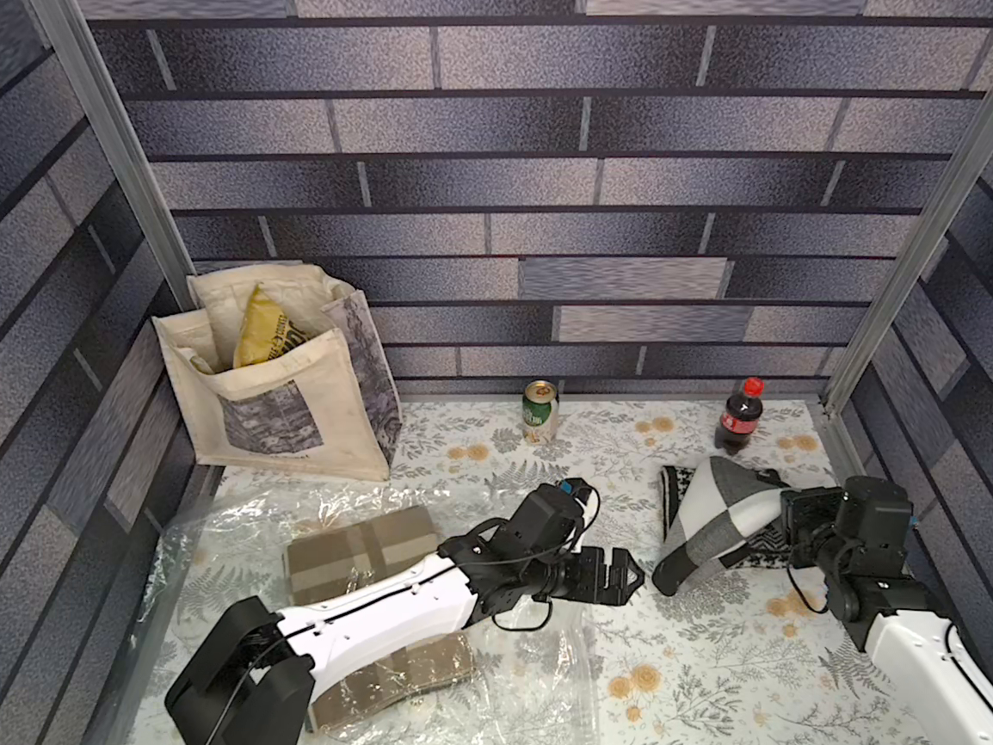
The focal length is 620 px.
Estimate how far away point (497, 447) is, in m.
1.16
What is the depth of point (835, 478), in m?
1.12
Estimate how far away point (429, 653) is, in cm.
86.1
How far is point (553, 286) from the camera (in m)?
1.08
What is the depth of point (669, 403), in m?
1.24
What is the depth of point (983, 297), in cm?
88.5
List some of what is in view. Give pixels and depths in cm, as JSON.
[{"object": "grey white folded scarf", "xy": [728, 507], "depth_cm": 89.4}, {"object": "black white houndstooth scarf", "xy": [765, 554], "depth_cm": 98.5}, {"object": "yellow snack packet", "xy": [267, 334], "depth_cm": 99.6}, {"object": "cola bottle red cap", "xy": [738, 425], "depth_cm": 107.7}, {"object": "cream canvas tote bag", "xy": [330, 407], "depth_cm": 101.1}, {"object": "green beverage can", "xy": [540, 399], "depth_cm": 108.5}]
